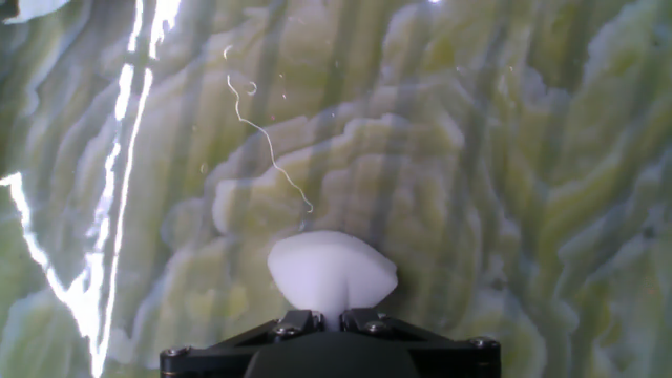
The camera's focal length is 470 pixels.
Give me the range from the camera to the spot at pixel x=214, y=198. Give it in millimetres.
275 millimetres, roughly.
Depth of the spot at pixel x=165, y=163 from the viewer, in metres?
0.277 metres or so.
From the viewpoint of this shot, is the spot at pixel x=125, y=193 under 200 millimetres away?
No
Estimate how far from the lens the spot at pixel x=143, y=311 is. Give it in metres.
Its depth is about 0.283 metres.
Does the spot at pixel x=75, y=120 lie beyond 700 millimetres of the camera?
No
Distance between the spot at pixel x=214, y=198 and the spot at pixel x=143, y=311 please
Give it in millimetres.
About 81 millimetres, straight-line.
